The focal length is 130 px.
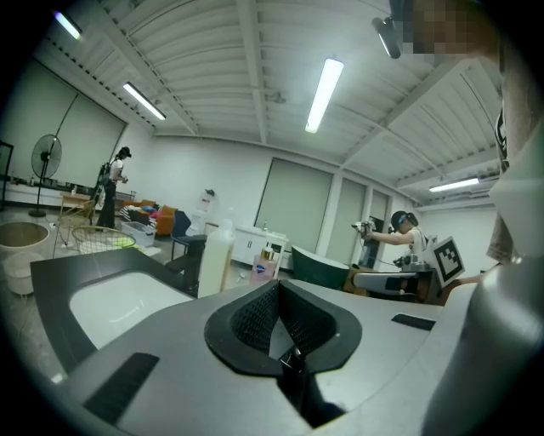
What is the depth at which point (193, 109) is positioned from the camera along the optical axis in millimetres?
2075

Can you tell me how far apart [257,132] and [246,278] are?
10.220 ft

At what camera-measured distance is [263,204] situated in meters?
3.033

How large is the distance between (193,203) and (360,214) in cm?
434.2

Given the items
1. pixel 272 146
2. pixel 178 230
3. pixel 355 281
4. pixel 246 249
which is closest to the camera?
pixel 355 281

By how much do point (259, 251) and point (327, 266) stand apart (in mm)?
1310

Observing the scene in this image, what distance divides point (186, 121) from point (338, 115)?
130.94 inches

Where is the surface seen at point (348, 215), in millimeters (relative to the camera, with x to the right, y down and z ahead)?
(1881, -44, 3074)

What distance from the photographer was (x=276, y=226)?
3038mm

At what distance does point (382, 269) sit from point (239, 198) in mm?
4235

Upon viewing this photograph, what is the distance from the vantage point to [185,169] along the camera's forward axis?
2.907m

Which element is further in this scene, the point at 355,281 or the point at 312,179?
the point at 312,179

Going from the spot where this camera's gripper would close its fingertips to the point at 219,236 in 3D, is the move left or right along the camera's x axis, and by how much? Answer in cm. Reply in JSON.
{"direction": "left", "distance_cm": 16.1}

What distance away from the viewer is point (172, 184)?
2.881 m

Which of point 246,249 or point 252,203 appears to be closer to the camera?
point 246,249

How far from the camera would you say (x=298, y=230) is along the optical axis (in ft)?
10.048

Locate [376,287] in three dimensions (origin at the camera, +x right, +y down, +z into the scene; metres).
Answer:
(0.153, 0.106, 0.152)

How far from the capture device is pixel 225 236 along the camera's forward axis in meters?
0.344

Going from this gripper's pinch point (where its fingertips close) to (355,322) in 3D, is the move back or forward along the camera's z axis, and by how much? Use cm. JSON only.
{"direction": "back", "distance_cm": 6.6}

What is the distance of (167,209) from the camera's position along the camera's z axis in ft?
8.765

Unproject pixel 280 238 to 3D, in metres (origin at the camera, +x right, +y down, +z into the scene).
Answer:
(0.089, 0.394, 2.356)

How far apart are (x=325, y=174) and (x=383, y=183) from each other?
5.577 ft

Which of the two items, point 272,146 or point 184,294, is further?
point 272,146

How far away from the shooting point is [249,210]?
294.7cm

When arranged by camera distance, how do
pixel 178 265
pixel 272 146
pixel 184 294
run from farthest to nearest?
1. pixel 272 146
2. pixel 184 294
3. pixel 178 265

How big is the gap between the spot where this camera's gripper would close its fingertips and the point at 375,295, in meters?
0.170

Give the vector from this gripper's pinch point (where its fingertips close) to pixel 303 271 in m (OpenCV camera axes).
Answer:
(0.534, 0.996, 2.271)
